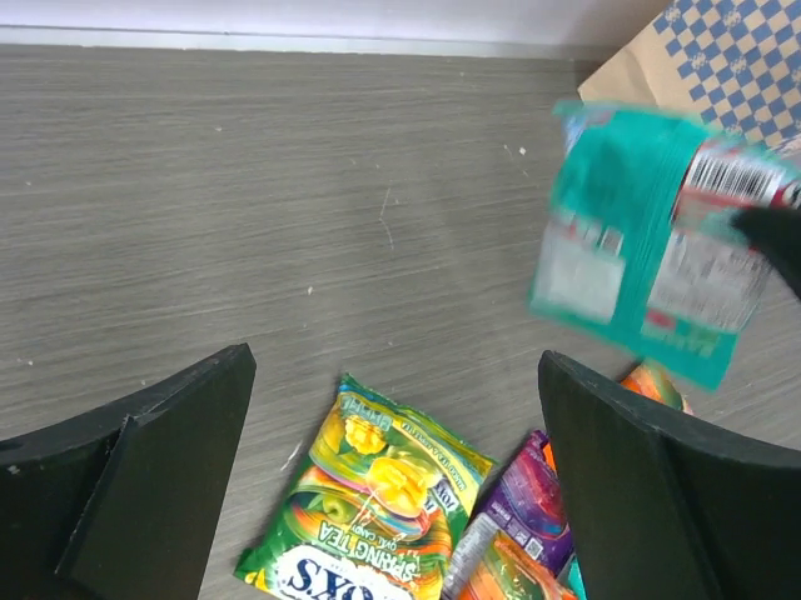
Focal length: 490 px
Reading the image from left to right, which do you come to first, the green-yellow snack packet at (371, 519) or the purple packet at (521, 506)? The green-yellow snack packet
Which way should a wrist camera swing, left or right, to re-center its view from the purple packet at (521, 506) to the green-yellow snack packet at (371, 519)? Left
If this photo were rotated 90 degrees clockwise, would the teal packet at (646, 268) end up nearer the bottom or top? Bottom
Turning the photo upside down by spinning it 180 degrees, on which side would the teal packet at (646, 268) appear, left or right? Left
